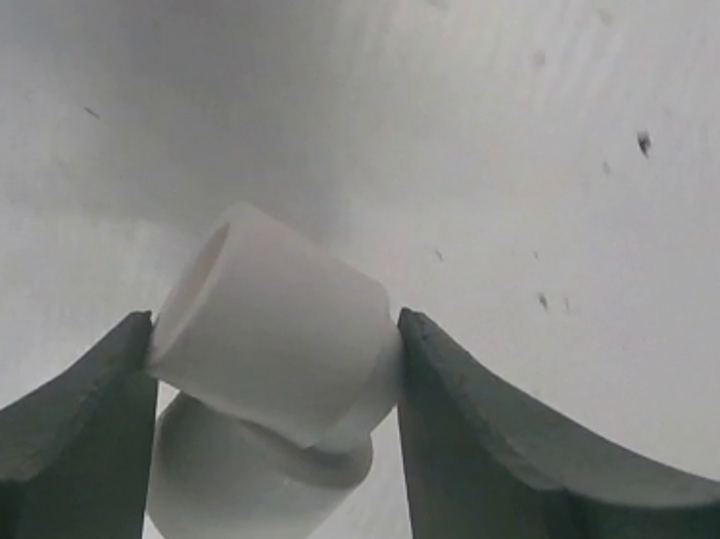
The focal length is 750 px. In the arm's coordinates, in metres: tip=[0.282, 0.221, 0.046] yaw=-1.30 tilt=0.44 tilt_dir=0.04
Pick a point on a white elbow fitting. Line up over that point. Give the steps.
White elbow fitting: pixel (277, 348)
Spot straight below the gripper: (279, 326)
Gap right in the picture ≈ -0.002 m
Gap up in the picture ≈ 0.012 m, ignoring height (the point only appears below the landing spot because of the viewpoint)
Picture right, in the arm's axes = (cos(yaw), sin(yaw)) = (cos(-1.30), sin(-1.30)) = (0.267, -0.964)
Picture up, in the arm's axes = (-sin(yaw), cos(yaw)) = (0.964, 0.267)
Move = gap right · picture right + gap up · picture up = -0.002 · (0.267, -0.964) + 0.012 · (0.964, 0.267) = (0.011, 0.005) m
Target = tip + move = (0.282, 0.221) + (0.011, 0.005) = (0.293, 0.226) m
Distance to move = √(0.011² + 0.005²) = 0.012 m
Lined up before moving (within 0.02 m)? 0.012 < 0.02, so yes
